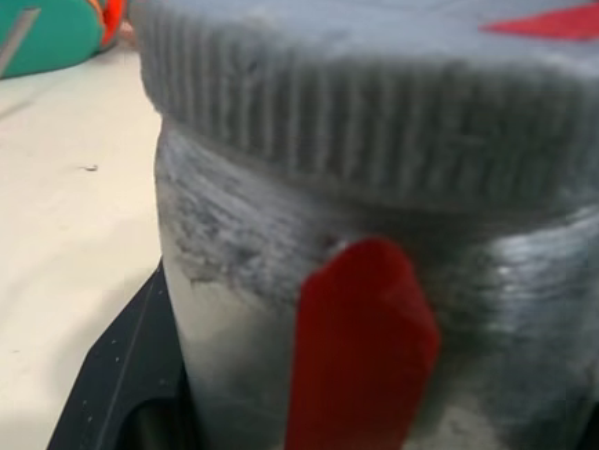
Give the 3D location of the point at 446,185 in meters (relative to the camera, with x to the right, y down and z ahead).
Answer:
(0.015, -0.004, 0.054)

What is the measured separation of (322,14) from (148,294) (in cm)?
4.3

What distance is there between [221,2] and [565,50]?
0.108ft

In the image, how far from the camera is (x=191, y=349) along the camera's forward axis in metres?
0.061

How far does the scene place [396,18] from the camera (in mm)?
53

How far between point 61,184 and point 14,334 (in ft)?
0.360

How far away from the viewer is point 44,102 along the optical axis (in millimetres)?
368

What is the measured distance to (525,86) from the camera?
48 mm

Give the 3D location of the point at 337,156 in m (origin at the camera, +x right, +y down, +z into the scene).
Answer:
(0.004, -0.007, 0.055)

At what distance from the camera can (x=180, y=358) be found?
0.065m

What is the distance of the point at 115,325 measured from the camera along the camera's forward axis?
69 millimetres

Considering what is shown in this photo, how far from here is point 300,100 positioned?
5.2 cm

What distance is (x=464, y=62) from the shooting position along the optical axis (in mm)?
48
